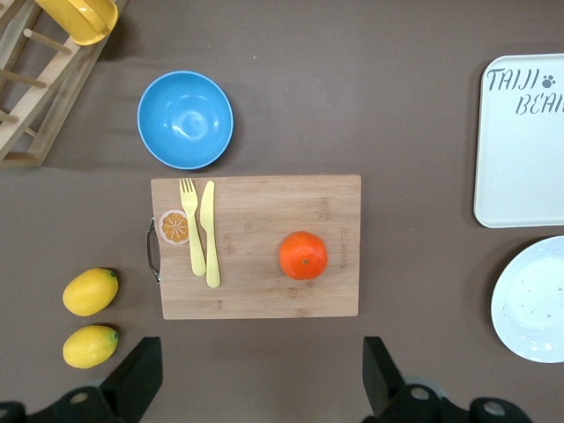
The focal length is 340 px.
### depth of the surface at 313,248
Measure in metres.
0.498m

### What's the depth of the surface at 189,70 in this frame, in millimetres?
511mm

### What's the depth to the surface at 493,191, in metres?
0.546m

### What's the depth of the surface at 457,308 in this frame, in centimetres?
58.7cm

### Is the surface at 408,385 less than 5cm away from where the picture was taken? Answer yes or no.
no

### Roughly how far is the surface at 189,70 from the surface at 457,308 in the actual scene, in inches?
23.1in

